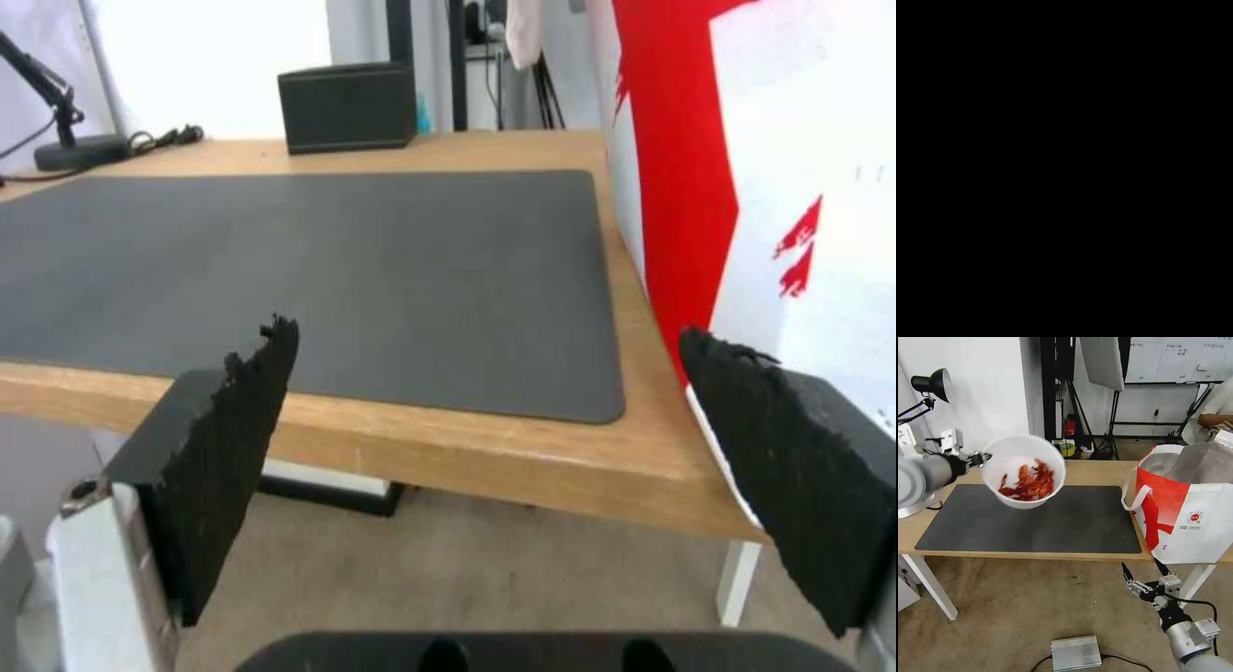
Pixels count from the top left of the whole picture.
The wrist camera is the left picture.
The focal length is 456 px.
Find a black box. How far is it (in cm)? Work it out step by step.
Pixel: (348, 105)
Opposite edges: (282, 111), (414, 102)
Apparent size = √((414 - 282)² + (111 - 102)²) = 132 px
True size ≈ 21.5 cm
Distance = focal length · true size / apparent size = 456 · 21.5 / 132 = 74.3 cm
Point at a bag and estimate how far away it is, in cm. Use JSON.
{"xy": [773, 187], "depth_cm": 14.9}
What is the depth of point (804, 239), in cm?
14.6
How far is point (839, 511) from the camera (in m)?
0.080
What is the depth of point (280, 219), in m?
0.496
